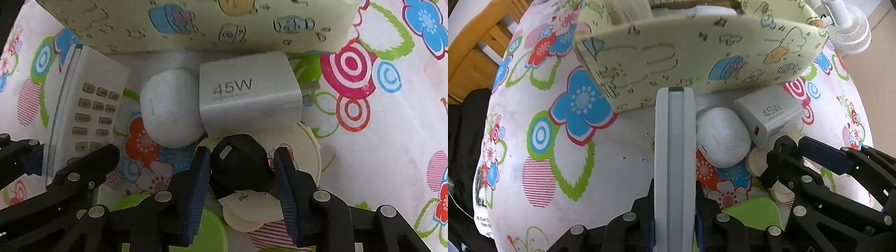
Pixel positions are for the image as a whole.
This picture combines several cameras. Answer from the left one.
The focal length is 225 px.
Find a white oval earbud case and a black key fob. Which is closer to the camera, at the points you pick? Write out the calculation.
White oval earbud case: at (170, 110), depth ≈ 13.9 cm
Black key fob: at (241, 163), depth ≈ 11.8 cm
Depths: 11.8 < 13.9
Closer: black key fob
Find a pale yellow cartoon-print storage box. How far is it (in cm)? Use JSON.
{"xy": [206, 4], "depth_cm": 10.7}
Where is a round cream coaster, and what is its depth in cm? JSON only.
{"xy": [301, 150], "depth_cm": 13.9}
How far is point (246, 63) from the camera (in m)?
0.14
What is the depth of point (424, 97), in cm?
15.2
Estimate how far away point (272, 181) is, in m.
0.12
